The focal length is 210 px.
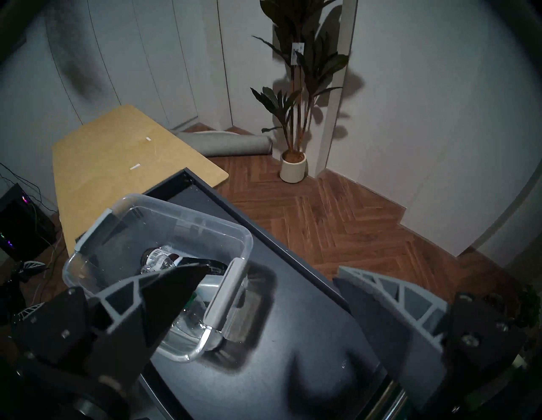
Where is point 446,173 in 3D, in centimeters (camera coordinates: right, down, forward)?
(113.2, -22.1, 115.1)

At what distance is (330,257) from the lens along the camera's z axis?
1.29 meters

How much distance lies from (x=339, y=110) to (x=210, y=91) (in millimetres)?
1294

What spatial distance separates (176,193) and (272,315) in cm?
44.0

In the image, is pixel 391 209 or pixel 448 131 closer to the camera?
pixel 448 131

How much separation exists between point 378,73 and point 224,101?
148.6 cm

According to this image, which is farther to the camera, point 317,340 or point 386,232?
point 386,232

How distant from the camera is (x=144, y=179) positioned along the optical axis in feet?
2.53

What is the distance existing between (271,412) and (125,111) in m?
1.63

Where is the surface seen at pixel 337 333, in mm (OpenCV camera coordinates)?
(132, 238, 368)

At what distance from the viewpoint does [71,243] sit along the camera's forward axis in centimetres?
58.2

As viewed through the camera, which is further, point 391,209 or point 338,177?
point 338,177

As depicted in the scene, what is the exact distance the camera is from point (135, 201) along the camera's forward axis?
39.3cm

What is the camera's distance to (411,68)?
1.06 metres

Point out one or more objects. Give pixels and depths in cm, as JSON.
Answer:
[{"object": "storage box", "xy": [163, 216], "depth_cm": 39.9}, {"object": "shelf", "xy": [263, 352], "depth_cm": 35.4}]

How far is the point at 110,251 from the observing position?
37.9cm

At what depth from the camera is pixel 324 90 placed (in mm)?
1278

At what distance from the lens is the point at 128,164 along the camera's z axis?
83.6 centimetres
